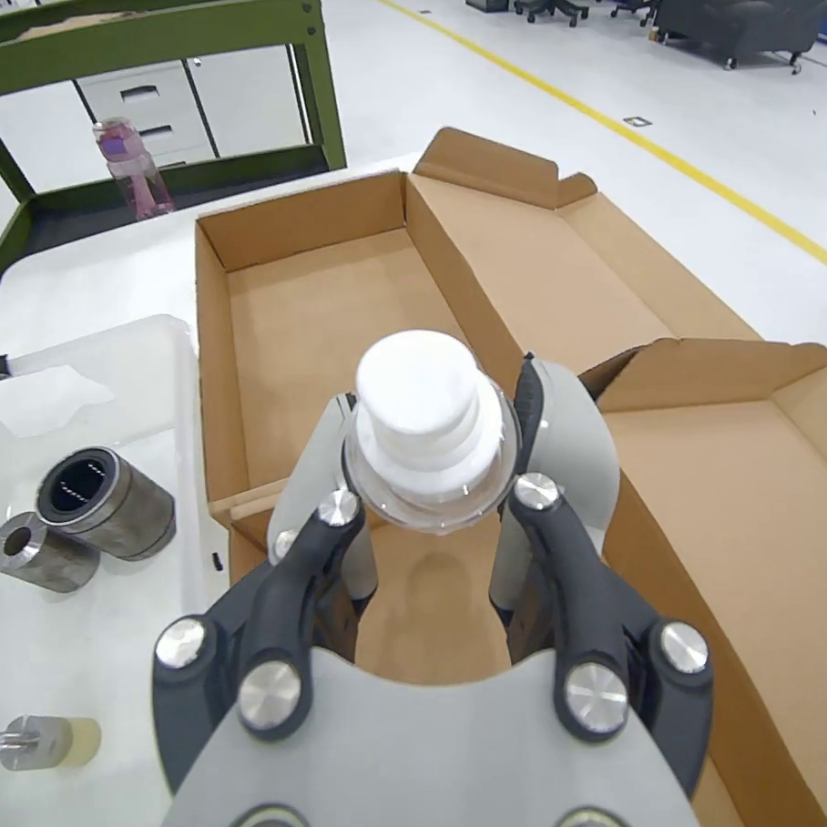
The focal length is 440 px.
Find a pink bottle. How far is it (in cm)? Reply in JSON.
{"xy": [128, 162], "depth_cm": 71.0}
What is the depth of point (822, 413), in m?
0.33
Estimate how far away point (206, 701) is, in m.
0.06
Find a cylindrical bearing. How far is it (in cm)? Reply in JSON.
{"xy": [141, 519], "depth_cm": 26.9}
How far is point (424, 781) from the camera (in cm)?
5.0
